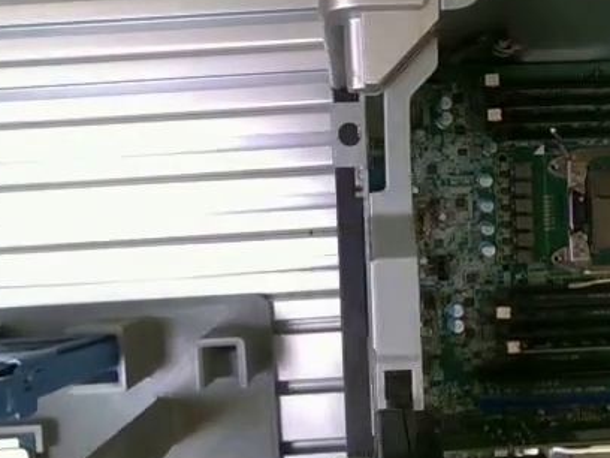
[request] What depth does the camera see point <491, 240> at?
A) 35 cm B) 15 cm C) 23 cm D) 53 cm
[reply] A
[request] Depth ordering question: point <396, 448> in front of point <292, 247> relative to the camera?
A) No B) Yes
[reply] B
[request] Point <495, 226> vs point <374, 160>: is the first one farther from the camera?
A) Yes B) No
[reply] A
